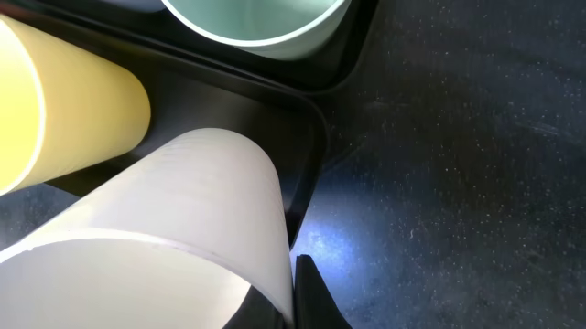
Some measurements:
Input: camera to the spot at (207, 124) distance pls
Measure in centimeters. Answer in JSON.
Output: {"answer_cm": 18.5}
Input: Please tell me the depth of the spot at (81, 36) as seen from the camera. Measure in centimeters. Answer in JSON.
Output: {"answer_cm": 18.8}
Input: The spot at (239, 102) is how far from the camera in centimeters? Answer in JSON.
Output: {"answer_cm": 18.0}
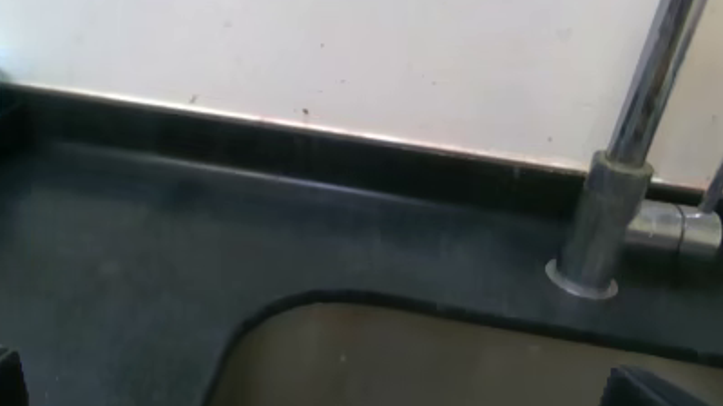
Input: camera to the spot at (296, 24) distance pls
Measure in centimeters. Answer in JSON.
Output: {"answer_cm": 47.7}
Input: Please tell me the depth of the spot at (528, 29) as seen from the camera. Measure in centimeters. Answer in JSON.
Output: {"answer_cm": 46.6}
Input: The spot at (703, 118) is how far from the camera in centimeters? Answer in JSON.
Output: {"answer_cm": 48.6}
